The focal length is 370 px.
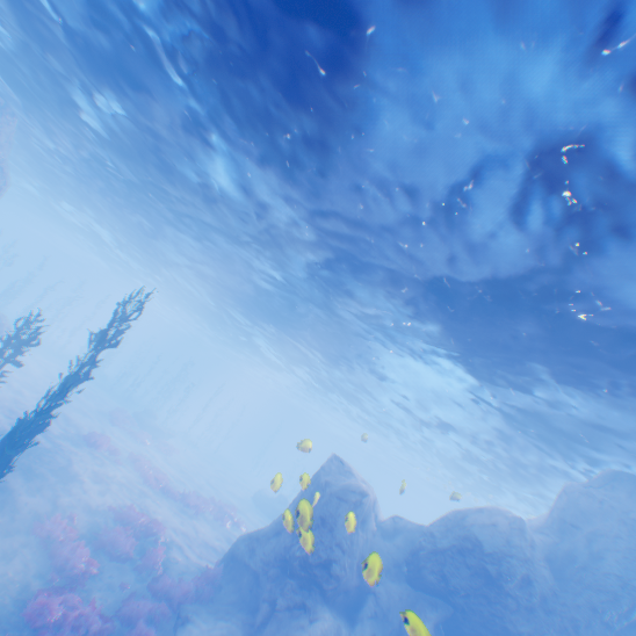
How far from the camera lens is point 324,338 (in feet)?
78.4

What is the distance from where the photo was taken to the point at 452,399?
20265 millimetres

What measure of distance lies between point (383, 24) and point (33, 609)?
1614cm

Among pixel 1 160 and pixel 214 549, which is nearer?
pixel 214 549

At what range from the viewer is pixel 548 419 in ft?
51.9

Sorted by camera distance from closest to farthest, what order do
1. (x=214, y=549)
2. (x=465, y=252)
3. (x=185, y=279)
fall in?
(x=465, y=252), (x=214, y=549), (x=185, y=279)

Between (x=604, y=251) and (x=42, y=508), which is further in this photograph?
(x=42, y=508)

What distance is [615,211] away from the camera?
696cm

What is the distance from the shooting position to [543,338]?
11.4m

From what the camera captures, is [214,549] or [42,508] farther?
[214,549]

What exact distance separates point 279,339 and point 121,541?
18.8 m

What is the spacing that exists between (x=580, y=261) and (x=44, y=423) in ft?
49.6

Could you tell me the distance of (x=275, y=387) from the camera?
63562 millimetres

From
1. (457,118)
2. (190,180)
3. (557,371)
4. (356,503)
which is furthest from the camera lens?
(190,180)

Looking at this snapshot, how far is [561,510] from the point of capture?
50.2 ft

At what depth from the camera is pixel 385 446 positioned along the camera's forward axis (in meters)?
48.4

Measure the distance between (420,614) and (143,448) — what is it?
22.7 meters

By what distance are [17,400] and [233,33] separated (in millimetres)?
22045

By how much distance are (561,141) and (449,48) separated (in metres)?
2.47

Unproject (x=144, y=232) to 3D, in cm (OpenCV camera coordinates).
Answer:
(-1288, -635, 2695)

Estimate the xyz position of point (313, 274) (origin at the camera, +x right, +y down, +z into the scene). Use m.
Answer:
(-0.21, -1.98, 16.59)

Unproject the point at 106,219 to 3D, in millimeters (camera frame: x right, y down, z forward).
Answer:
(-17811, -8271, 30426)

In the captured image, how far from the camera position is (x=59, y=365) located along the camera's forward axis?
123ft
